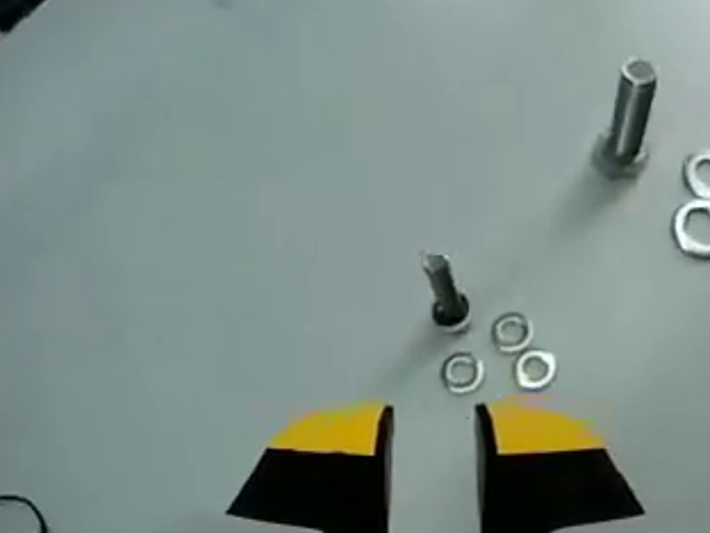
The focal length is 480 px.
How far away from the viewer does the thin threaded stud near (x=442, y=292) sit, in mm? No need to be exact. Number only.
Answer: 196
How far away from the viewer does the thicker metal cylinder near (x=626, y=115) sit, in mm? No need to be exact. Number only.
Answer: 198
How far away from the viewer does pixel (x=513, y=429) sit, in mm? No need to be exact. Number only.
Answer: 91
